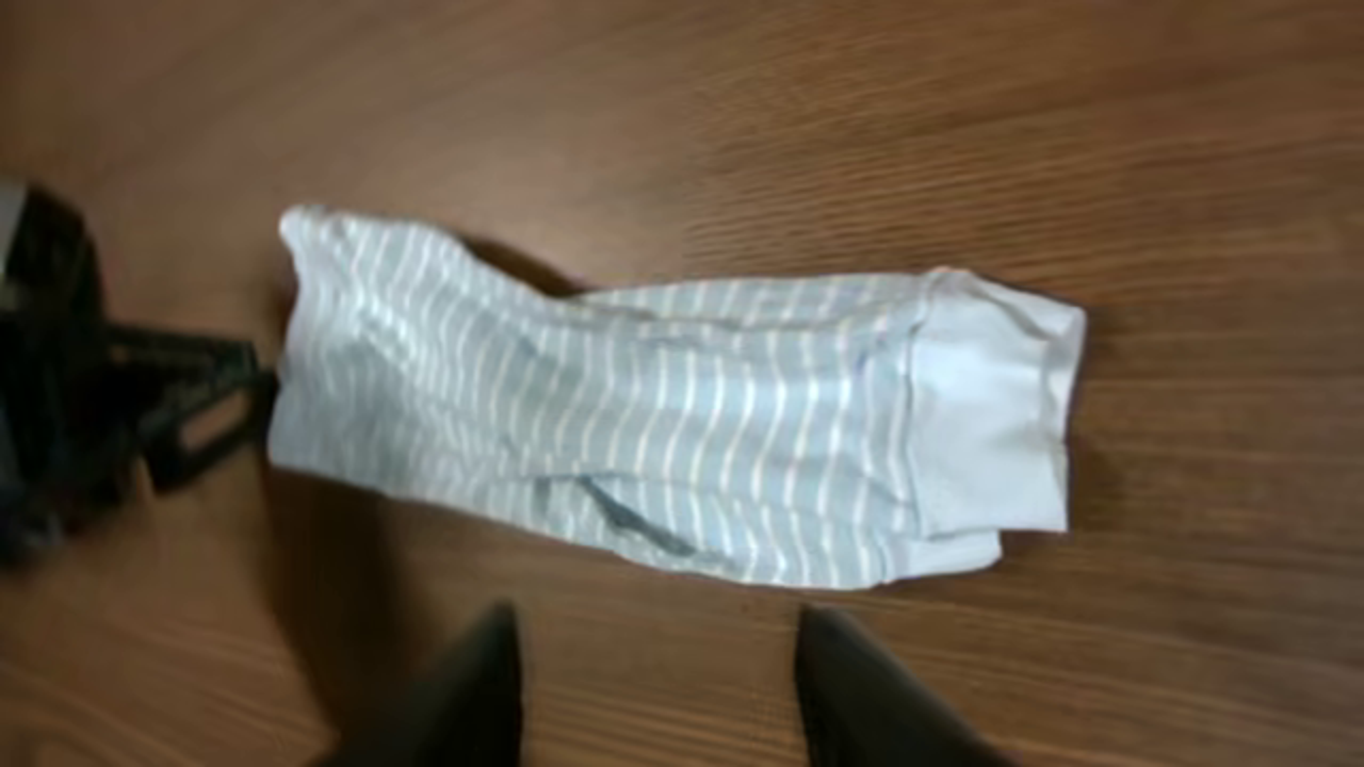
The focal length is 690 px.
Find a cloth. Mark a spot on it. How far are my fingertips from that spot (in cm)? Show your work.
Where the fingertips would meet: at (674, 634), depth: about 9.5 cm
Cloth: at (783, 433), depth: about 21.0 cm
Forward = object depth - fingertip depth = 21.0 - 9.5 = 11.5 cm
Right of the fingertips: about 3.3 cm
Down from the fingertips: about -1.9 cm
Distance = sqrt(forward^2 + right^2 + down^2) = sqrt(11.5^2 + 3.3^2 + (-1.9)^2) = 12.1 cm
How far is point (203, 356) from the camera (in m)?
0.252
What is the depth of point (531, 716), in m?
0.264
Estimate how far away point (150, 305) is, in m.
0.404
